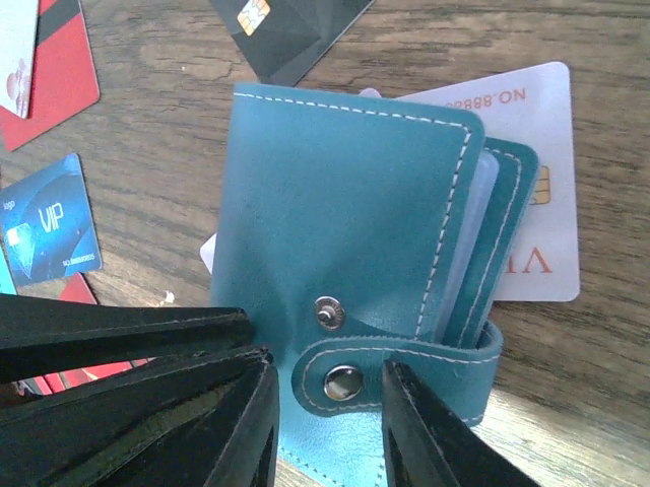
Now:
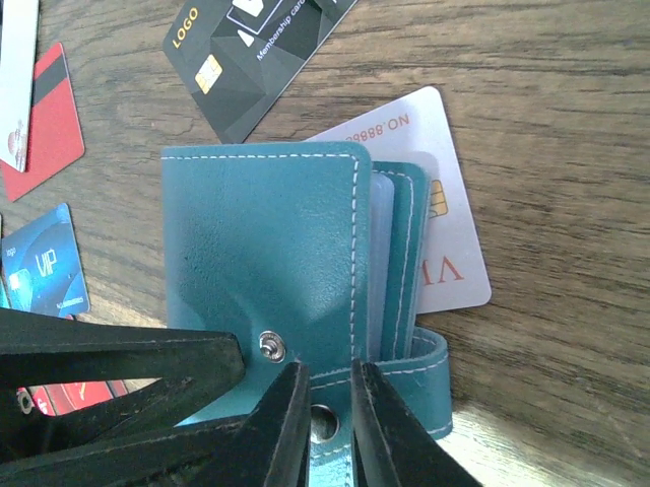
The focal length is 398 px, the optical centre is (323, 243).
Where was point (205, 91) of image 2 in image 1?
[249, 33]
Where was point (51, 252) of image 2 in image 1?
[57, 205]
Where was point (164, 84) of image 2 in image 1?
[198, 24]
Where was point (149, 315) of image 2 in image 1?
[172, 273]
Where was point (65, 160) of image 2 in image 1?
[76, 106]
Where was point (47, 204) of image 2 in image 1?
[53, 154]
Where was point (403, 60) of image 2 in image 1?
[485, 4]
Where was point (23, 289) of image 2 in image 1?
[24, 245]
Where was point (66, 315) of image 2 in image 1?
[74, 272]
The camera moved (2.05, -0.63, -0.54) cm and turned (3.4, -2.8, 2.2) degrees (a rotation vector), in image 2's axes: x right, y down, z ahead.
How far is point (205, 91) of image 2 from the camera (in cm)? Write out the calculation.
In image 1: (249, 33)
Lens distortion: small
Corrected for the turn = (249, 33) rotated by (-3.4, 2.8, -2.2) degrees = (264, 66)
Parallax in x = 264 - 205 = 59 px
Pixels from centre = 264 - 323 = -59 px
Depth = (focal length · move right - pixels from centre · move ahead) / parallax = (398 · 2.05 - (-59) · (-0.54)) / 59 = (815.9 - 31.86) / 59 = 784.04 / 59 = 13.3 cm
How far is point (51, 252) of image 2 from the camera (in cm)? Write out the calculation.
In image 1: (57, 205)
Lens distortion: small
Corrected for the turn = (57, 205) rotated by (-3.4, 2.8, -2.2) degrees = (84, 239)
Parallax in x = 84 - 51 = 33 px
Pixels from centre = 84 - 323 = -239 px
Depth = (focal length · move right - pixels from centre · move ahead) / parallax = (398 · 2.05 - (-239) · (-0.54)) / 33 = (815.9 - 129.06) / 33 = 686.84 / 33 = 20.8 cm
